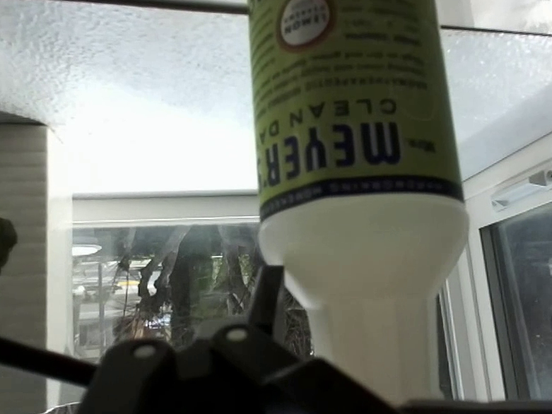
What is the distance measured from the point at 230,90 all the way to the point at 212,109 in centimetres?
3.0

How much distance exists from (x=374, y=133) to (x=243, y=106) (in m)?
0.203

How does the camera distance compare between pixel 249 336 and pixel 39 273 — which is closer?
pixel 249 336

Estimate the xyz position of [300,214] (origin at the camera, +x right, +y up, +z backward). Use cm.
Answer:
(0.7, -0.2, -15.0)

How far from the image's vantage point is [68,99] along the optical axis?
1.035ft

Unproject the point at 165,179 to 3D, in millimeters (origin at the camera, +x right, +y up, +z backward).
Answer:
(-99, 24, -483)

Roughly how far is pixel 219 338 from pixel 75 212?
1.459ft

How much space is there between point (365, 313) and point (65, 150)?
307mm

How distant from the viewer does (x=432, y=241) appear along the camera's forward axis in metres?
0.146

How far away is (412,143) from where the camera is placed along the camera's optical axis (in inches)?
5.85

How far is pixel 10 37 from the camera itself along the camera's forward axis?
0.824ft

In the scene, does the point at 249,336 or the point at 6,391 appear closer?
the point at 249,336

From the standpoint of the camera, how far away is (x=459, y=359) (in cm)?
55.6

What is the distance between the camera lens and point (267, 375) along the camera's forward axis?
0.097 m

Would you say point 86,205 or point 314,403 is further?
point 86,205

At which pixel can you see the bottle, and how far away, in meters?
(351, 92), 0.151 meters

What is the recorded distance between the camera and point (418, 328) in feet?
0.493

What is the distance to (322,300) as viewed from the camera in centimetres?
15.3
